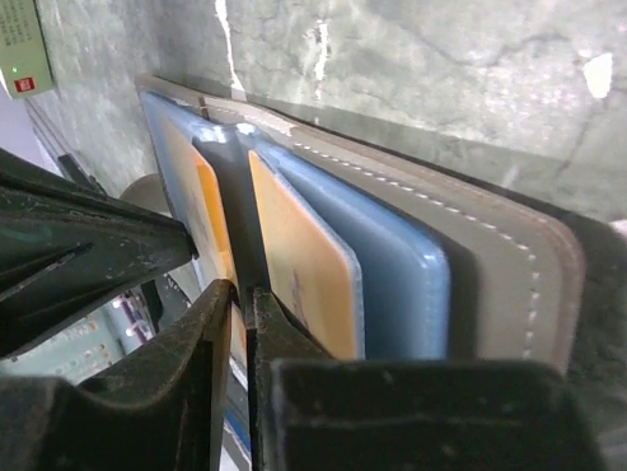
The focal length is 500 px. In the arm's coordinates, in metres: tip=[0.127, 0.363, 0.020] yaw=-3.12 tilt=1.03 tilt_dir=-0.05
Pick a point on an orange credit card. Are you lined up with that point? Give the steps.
Orange credit card: at (316, 274)
Going straight down, the gripper lands at: (271, 274)
Error right in the image ≈ 0.028 m
Error up in the image ≈ 0.037 m
Image right, in the arm's axes = (cos(yaw), sin(yaw)) = (cos(-3.12), sin(-3.12)) = (-1.000, -0.022)
Image up, in the arm's axes = (-sin(yaw), cos(yaw)) = (0.022, -1.000)
Move = error right × image right + error up × image up = 0.028 × (-1.000, -0.022) + 0.037 × (0.022, -1.000) = (-0.027, -0.038) m
New position = tip + move = (0.127, 0.363) + (-0.027, -0.038) = (0.100, 0.325) m
Length of the move = √((-0.027)² + (-0.038)²) = 0.047 m
Lined up (within 0.02 m)? 0.047 ≥ 0.02, so no
